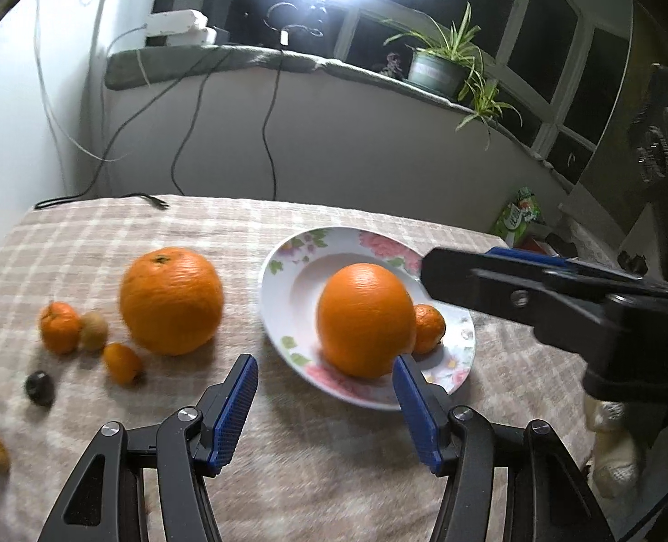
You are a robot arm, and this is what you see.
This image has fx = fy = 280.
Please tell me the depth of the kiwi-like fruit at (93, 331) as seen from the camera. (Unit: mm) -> about 135 mm
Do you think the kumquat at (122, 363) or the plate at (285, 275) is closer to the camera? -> the kumquat
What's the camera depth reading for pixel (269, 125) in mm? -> about 496 mm
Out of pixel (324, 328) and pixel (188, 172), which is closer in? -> pixel (324, 328)
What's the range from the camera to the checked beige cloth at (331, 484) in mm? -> about 127 mm
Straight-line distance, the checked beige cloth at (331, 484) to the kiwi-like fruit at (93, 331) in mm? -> about 184 mm
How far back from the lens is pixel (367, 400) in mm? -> about 146 mm
